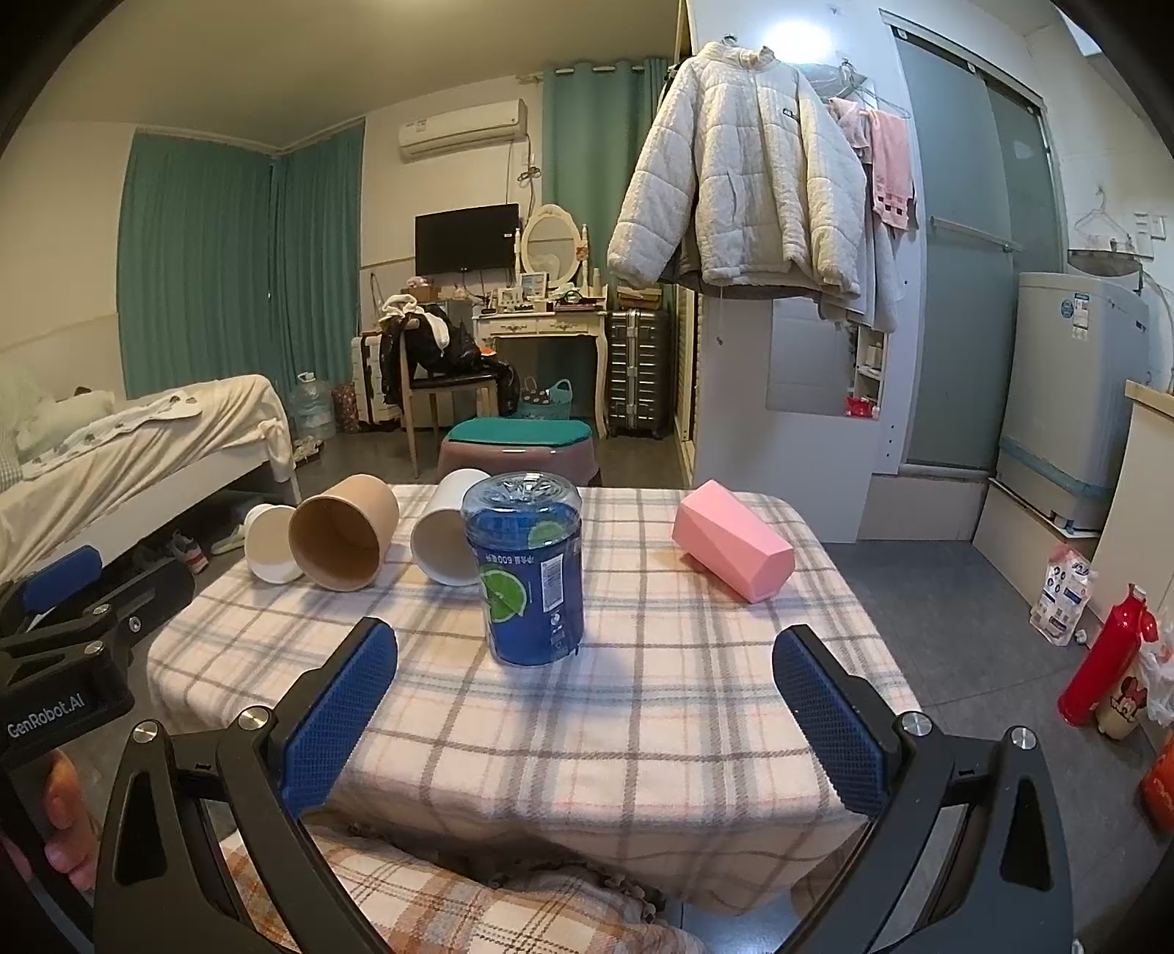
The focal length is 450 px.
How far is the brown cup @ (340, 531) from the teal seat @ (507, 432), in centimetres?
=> 58.3 centimetres.
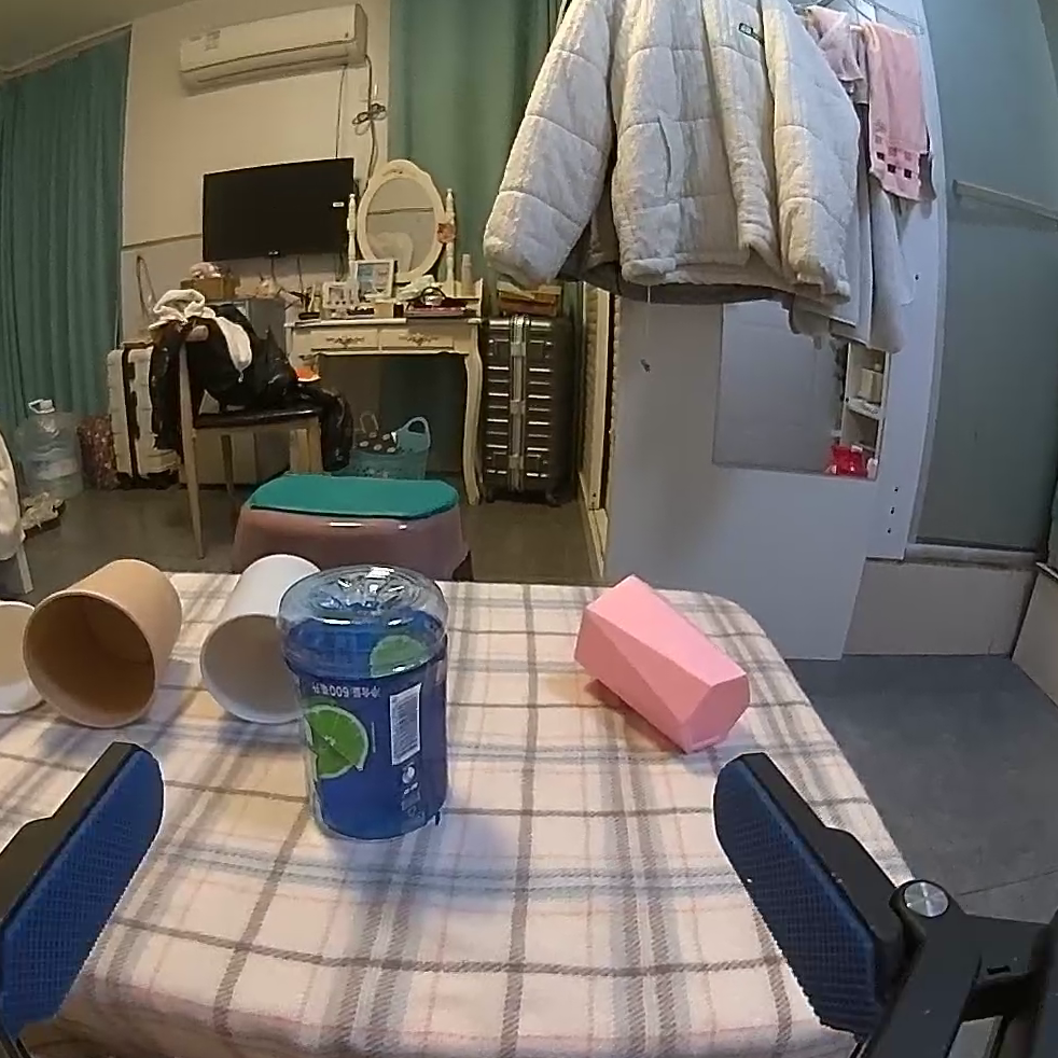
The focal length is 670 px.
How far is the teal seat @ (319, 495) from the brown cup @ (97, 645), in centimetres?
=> 59.9 centimetres.
